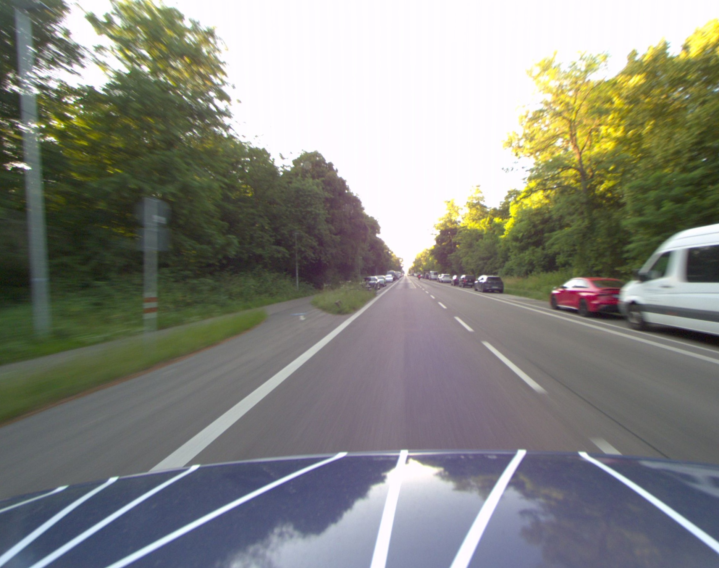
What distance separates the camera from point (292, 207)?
33.3 metres

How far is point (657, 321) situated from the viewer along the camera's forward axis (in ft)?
24.9

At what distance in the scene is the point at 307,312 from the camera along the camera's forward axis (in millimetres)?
16792

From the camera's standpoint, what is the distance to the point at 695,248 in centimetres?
662

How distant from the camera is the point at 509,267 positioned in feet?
141

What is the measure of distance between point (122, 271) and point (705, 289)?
868 inches

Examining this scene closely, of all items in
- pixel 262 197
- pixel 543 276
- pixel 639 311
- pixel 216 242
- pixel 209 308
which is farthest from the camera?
pixel 543 276

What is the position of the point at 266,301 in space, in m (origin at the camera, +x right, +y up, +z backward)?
(-5.49, -1.04, -22.31)

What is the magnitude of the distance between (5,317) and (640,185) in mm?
27212

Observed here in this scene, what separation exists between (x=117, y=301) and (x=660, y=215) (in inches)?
1003

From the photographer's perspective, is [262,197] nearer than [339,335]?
No

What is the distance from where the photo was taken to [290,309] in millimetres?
19264

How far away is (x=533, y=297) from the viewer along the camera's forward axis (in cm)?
2118

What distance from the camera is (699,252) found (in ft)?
21.3

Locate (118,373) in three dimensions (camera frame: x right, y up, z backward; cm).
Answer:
(-408, -153, -663)

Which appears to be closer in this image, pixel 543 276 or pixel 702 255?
pixel 702 255

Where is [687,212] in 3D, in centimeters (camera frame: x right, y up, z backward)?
(1693, 366, -1576)

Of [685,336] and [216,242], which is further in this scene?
[216,242]

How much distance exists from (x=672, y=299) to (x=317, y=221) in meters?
27.5

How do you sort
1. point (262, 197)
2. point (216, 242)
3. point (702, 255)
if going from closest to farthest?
point (702, 255) < point (216, 242) < point (262, 197)

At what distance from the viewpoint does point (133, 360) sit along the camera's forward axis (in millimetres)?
6562

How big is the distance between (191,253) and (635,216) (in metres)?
25.4

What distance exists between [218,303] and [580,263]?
26.7 meters
